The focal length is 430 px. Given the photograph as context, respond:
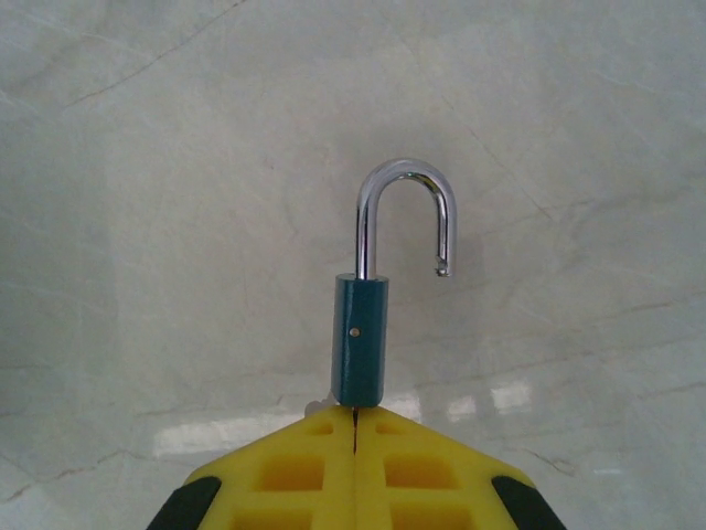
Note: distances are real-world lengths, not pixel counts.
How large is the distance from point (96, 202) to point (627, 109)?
14.7 cm

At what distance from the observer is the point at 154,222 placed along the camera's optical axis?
0.127 m

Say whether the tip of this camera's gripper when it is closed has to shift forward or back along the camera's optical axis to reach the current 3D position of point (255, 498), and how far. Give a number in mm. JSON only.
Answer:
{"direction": "back", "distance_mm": 33}

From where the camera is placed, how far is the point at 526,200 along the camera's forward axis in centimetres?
11.5

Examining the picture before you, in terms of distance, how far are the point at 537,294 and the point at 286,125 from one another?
0.083 metres

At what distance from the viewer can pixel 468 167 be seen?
11.5cm

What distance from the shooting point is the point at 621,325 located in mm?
120

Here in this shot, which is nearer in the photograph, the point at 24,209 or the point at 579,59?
the point at 579,59

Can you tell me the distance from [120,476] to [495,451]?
12.6cm

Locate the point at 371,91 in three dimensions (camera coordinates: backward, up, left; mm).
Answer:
(-113, 46, -6)

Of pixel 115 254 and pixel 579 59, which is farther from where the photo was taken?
pixel 115 254

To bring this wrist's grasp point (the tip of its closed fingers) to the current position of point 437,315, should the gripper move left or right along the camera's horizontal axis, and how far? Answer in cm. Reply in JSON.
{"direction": "right", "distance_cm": 2.4}

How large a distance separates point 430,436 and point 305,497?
1.02 inches

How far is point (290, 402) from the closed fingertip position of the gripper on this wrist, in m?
0.047

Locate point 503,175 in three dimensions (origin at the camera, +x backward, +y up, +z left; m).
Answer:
(-0.114, 0.024, -0.041)

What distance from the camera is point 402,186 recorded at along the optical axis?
11.8 cm

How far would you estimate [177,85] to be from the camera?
4.62 inches

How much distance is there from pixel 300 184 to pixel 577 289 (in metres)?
0.082

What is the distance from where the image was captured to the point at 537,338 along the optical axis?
4.85 inches

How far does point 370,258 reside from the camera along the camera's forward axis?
0.080m

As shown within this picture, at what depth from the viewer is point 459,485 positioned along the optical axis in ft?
0.208

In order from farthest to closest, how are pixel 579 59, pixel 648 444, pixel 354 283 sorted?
1. pixel 648 444
2. pixel 579 59
3. pixel 354 283

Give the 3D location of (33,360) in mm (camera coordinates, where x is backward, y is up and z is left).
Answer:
(-142, -31, 104)

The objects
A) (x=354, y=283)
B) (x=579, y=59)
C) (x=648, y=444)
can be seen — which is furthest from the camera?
(x=648, y=444)

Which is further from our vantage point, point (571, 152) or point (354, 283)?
point (571, 152)

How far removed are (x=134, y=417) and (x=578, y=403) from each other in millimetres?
140

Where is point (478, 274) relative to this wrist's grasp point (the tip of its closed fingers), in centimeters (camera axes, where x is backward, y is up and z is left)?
(-2.8, 3.3, -3.5)
